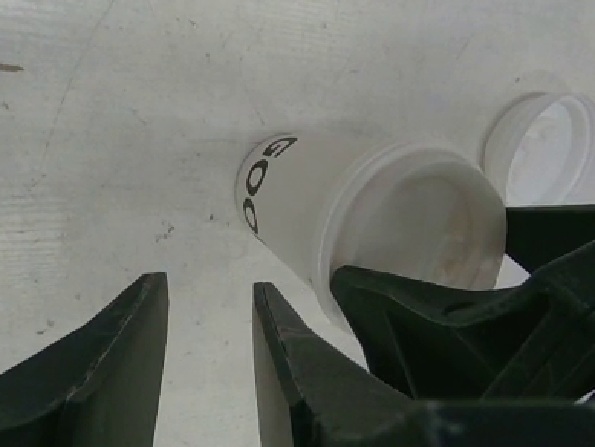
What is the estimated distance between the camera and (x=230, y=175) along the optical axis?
12.83 inches

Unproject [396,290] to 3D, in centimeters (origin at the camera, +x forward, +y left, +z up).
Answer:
(19.8, -3.1, -2.1)

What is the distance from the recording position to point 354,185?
0.759 ft

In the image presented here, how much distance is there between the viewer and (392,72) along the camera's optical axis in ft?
1.183

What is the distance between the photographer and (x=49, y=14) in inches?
10.10

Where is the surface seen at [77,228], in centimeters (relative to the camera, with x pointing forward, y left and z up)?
(29.1, 11.0, -0.3)

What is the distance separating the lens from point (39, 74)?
261 millimetres

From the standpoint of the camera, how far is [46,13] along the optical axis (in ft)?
0.838

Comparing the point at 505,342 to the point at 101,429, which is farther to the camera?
the point at 505,342

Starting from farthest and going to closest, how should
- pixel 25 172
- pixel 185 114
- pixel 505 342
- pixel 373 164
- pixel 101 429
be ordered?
1. pixel 185 114
2. pixel 25 172
3. pixel 373 164
4. pixel 505 342
5. pixel 101 429

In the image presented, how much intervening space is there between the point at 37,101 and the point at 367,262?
0.164m

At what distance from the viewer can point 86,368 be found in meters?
0.085

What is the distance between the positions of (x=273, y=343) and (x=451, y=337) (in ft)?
0.274

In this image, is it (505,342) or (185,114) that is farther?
(185,114)

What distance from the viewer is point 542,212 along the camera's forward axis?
24.5 centimetres

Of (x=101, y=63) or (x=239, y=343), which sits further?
(x=239, y=343)

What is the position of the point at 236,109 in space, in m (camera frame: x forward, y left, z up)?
(0.316, 0.033, 0.060)

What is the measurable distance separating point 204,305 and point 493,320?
0.217 metres

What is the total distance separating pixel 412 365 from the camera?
7.57 inches

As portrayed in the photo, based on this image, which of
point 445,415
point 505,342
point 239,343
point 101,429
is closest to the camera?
point 445,415

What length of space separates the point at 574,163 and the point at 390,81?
0.167 m

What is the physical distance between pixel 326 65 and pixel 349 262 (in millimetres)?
146

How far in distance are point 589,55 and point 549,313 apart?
0.376 m
